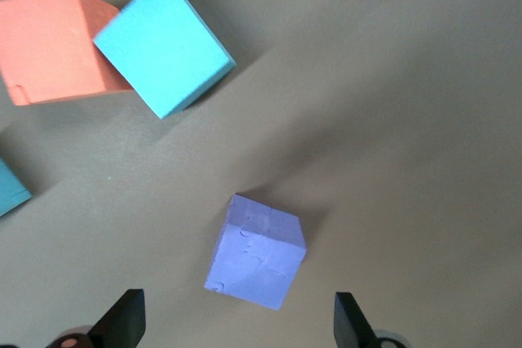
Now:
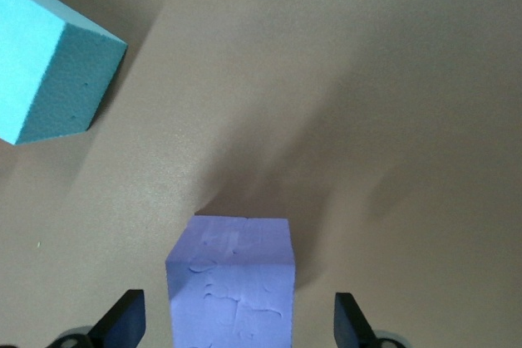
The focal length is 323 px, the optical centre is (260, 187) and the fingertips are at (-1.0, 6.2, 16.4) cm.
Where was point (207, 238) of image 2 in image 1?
[249, 215]
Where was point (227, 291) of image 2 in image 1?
[258, 253]
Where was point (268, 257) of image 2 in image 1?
[290, 240]
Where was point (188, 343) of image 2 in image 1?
[218, 279]
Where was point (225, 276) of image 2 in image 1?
[261, 243]
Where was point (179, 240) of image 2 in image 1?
[231, 210]
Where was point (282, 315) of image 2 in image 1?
[286, 277]
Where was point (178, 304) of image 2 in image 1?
[223, 252]
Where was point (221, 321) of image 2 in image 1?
[246, 271]
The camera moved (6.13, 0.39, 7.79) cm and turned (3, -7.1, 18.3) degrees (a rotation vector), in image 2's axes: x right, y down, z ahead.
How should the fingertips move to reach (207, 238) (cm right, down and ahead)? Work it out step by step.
In image 1: (249, 215)
Lens distortion: small
Without the rotation = (249, 215) rotated by (-3, 7.1, -18.3) degrees = (301, 228)
Parallax in x = 301 − 207 = 94 px
Pixels from centre = 301 − 260 = 41 px
Depth = (focal length × move right − pixels from centre × move ahead) / parallax = (323 × 6.13 − 41 × 7.79) / 94 = (1979.99 − 319.39) / 94 = 1660.6 / 94 = 17.7 cm
Right of the camera = (x − centre x) × depth / focal length = (207 − 260) × 17.7 / 323 = -2.9 cm
Down from the camera = (y − centre y) × depth / focal length = (238 − 187) × 17.7 / 323 = 2.8 cm
From the fingertips = (right, down, depth) − fingertips = (-2.9, 2.8, 17.7) − (-1.0, 6.2, 16.4) = (-1.9, -3.4, 1.3) cm
Is that point where the fingertips would close? no
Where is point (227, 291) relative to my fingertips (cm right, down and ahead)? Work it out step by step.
In image 1: (258, 253)
Lens distortion: small
Without the rotation = (258, 253) rotated by (-3, 7.1, -18.3) degrees = (322, 262)
Parallax in x = 322 − 227 = 95 px
Pixels from centre = 322 − 260 = 62 px
Depth = (focal length × move right − pixels from centre × move ahead) / parallax = (323 × 6.13 − 62 × 7.79) / 95 = (1979.99 − 482.98) / 95 = 1497.01 / 95 = 15.8 cm
Right of the camera = (x − centre x) × depth / focal length = (227 − 260) × 15.8 / 323 = -1.6 cm
Down from the camera = (y − centre y) × depth / focal length = (291 − 187) × 15.8 / 323 = 5.1 cm
From the fingertips = (right, down, depth) − fingertips = (-1.6, 5.1, 15.8) − (-1.0, 6.2, 16.4) = (-0.6, -1.1, -0.6) cm
Is that point where the fingertips would close? maybe
